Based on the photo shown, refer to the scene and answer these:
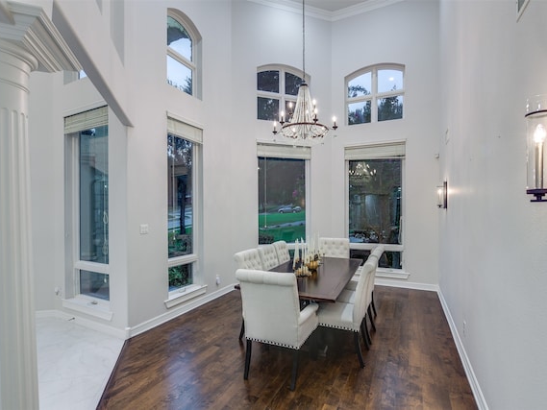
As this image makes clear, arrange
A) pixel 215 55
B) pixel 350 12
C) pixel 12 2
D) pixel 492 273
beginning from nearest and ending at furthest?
pixel 12 2
pixel 492 273
pixel 215 55
pixel 350 12

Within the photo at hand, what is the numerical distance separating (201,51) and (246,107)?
4.10ft

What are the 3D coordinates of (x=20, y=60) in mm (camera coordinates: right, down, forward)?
(-1056, -603, 1268)

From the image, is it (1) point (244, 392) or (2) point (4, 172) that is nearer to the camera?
(2) point (4, 172)

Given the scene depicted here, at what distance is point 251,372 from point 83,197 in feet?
10.8

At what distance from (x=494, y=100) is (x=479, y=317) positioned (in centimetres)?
168

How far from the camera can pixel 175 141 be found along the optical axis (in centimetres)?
442

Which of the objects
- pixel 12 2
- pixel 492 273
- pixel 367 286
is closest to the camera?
pixel 12 2

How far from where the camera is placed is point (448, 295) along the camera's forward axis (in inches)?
163

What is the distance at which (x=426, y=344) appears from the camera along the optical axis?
11.0 ft

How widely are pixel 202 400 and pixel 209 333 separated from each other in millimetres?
1261

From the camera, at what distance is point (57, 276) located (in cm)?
430

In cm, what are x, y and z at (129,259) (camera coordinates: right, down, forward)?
(-171, 65, 358)

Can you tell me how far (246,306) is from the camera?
276 cm

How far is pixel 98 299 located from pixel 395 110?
592 centimetres

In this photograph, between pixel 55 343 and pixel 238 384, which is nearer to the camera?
pixel 238 384

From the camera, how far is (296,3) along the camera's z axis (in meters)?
6.00

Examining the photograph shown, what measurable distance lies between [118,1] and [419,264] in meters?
6.00

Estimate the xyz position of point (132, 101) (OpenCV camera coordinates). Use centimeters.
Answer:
(-164, -121, 350)

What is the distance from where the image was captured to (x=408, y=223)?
5.67m

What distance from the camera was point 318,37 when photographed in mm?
6216

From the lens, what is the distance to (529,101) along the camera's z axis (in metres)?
1.22

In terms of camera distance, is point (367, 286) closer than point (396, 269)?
Yes
